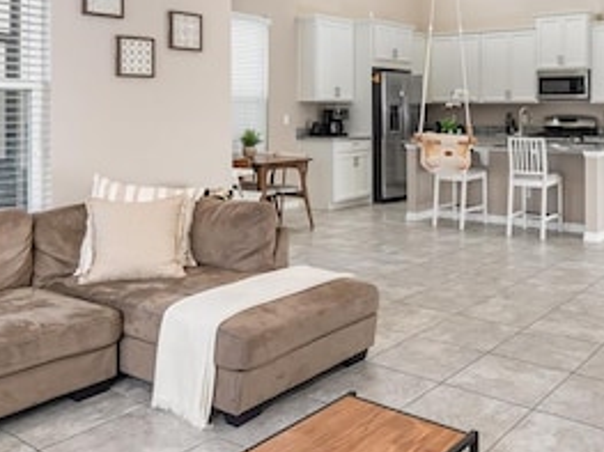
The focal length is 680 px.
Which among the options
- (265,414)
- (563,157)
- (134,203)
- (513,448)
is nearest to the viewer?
(513,448)

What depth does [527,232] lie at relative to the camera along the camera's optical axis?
21.6ft

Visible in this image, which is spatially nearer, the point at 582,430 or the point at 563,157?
the point at 582,430

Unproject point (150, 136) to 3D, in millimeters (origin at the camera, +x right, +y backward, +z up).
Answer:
(-902, -4307, 564)

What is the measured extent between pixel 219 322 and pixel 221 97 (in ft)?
7.42

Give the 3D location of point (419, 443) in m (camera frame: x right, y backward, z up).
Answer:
(0.32, -1.79, -0.57)

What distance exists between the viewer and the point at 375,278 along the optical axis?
16.5 ft

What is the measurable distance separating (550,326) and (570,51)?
560 cm

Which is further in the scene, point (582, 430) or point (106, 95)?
point (106, 95)

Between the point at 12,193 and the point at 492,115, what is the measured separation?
7125 mm

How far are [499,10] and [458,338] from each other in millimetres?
6948

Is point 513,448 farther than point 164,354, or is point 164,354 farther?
point 164,354

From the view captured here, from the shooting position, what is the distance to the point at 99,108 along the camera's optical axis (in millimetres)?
4054

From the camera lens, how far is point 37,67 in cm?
383

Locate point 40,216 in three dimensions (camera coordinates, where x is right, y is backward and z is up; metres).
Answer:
(-1.29, -3.65, 0.06)

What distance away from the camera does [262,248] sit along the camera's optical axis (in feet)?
12.0

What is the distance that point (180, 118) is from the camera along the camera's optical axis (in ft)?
14.6

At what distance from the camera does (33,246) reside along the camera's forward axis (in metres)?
3.58

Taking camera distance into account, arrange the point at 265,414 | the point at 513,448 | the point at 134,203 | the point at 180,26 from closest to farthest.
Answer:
1. the point at 513,448
2. the point at 265,414
3. the point at 134,203
4. the point at 180,26

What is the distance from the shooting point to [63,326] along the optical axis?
2967mm

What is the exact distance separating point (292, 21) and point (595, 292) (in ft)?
17.5

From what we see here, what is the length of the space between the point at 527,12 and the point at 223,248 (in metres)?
7.04

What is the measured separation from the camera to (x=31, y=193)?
3.89m
